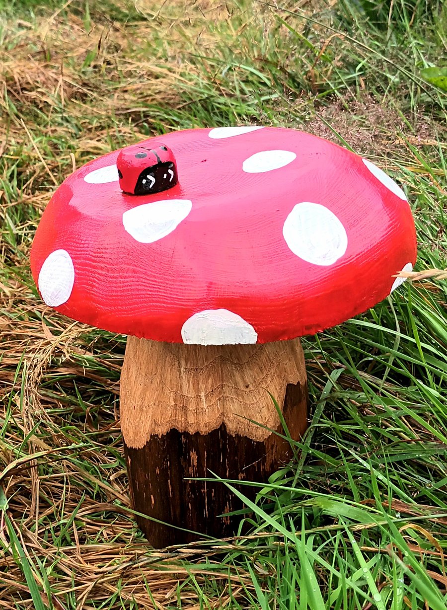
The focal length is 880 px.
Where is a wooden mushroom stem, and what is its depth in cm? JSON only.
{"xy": [204, 428], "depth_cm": 87.3}
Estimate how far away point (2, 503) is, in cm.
94.8
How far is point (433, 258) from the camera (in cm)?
105.4
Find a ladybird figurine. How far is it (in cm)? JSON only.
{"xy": [146, 169], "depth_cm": 78.1}
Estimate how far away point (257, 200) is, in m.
0.762
